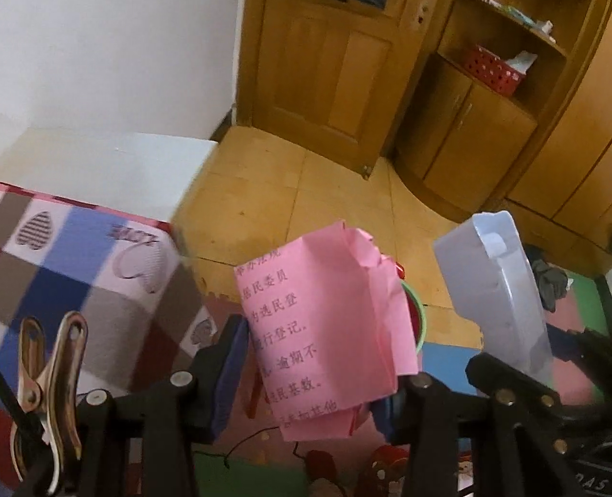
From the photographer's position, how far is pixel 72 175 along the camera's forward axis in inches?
10.46

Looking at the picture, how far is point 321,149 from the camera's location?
1.567 metres

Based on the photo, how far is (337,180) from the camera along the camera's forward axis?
1.494m

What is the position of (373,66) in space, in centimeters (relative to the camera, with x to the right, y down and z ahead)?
(30.5, -80.7, 110.1)

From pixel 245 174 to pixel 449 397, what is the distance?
4.717 feet

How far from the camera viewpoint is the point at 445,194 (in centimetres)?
137.8

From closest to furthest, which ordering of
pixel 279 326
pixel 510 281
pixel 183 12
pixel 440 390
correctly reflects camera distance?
pixel 440 390 → pixel 279 326 → pixel 510 281 → pixel 183 12

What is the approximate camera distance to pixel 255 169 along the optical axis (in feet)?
4.712

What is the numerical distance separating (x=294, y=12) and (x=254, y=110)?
0.653m

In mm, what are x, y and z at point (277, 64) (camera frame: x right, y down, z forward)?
(-139, -946, 1294)

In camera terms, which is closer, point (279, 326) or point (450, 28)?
point (279, 326)

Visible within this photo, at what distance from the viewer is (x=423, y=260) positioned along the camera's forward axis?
128.1 centimetres

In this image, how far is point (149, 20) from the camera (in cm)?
53.3

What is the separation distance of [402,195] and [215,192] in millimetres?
972

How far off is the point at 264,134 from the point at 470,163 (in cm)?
114.8

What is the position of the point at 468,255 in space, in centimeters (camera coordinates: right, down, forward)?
(8.4, 0.4, 13.6)

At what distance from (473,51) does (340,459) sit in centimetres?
166.9

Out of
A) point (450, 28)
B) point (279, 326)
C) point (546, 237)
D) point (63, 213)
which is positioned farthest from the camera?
point (546, 237)

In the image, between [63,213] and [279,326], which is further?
[63,213]

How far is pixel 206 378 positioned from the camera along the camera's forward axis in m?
0.076

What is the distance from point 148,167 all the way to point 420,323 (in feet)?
1.692

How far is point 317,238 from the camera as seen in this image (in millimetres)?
102

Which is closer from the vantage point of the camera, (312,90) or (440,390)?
(440,390)
